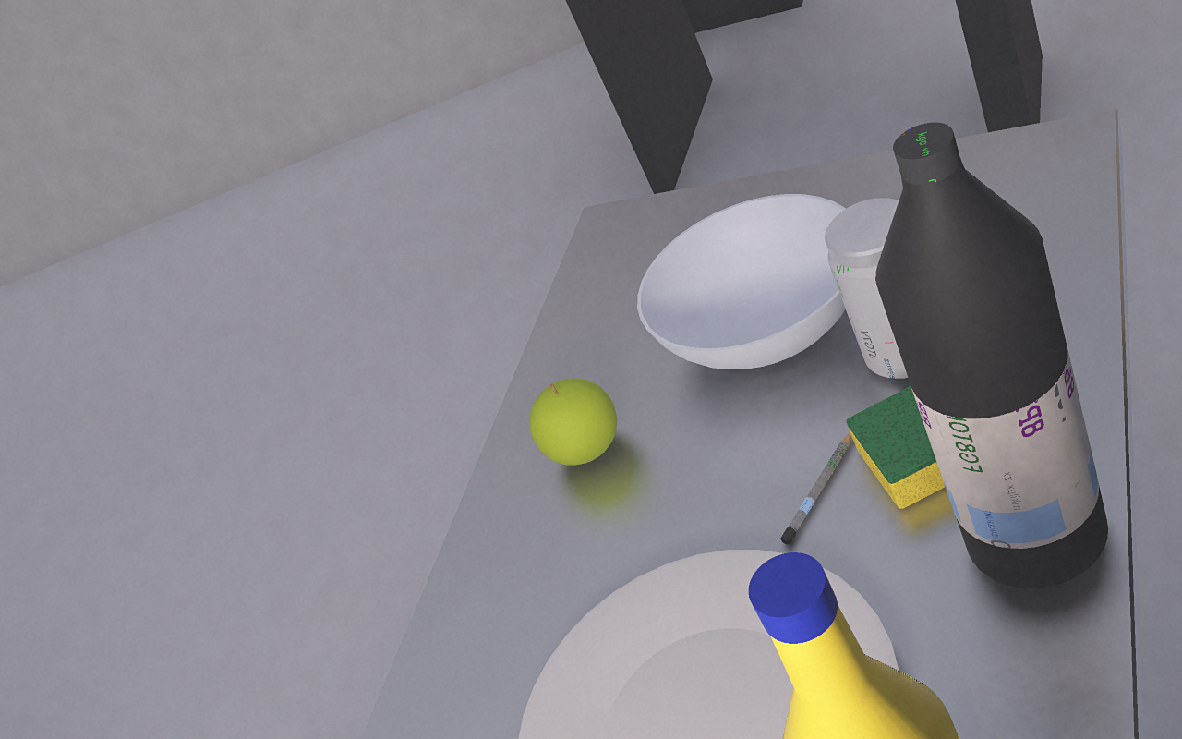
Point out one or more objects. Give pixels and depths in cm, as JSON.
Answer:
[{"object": "bowl", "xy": [745, 284], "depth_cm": 111.0}]

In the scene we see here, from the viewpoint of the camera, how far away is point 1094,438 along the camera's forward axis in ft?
2.789

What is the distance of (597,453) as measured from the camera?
1.013 metres

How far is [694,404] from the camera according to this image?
40.79 inches

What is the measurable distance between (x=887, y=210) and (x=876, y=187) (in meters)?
0.253

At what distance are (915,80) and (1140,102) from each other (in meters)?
0.438

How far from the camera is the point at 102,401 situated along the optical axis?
108.17 inches

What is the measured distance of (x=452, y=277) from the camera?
253.7 cm

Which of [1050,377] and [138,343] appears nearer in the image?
[1050,377]

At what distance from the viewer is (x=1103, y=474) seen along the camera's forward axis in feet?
2.712

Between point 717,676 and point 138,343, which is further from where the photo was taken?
point 138,343

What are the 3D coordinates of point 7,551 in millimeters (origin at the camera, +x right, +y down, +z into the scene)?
(-1133, 354, 2460)

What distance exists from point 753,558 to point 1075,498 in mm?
220

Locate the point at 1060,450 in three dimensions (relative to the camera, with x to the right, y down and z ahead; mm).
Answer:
(266, 46, 716)

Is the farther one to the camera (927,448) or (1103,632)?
(927,448)

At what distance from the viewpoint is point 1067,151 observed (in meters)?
1.079

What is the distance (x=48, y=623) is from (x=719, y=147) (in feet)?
4.988

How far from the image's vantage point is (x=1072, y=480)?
734 millimetres
